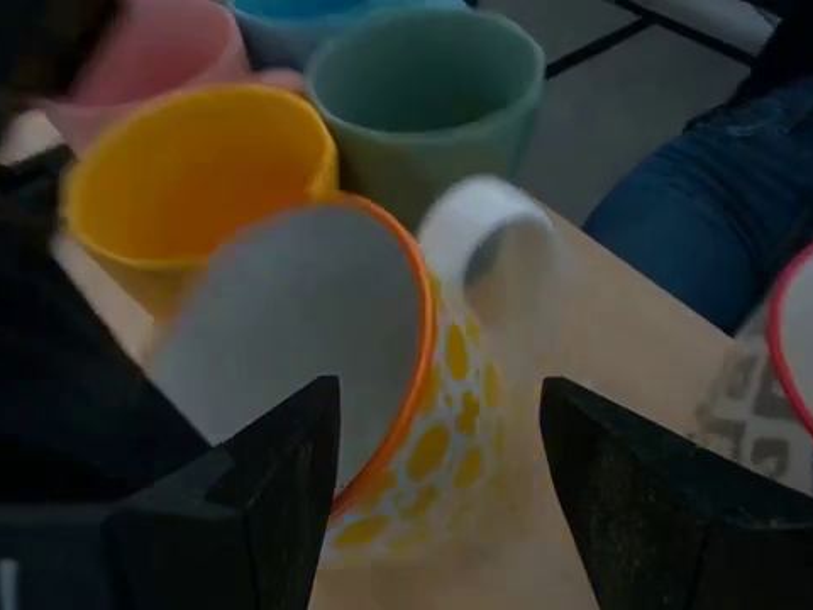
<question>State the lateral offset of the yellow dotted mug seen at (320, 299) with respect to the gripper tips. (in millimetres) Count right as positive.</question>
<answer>-34</answer>
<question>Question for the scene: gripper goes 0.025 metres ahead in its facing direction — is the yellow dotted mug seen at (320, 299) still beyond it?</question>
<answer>yes</answer>
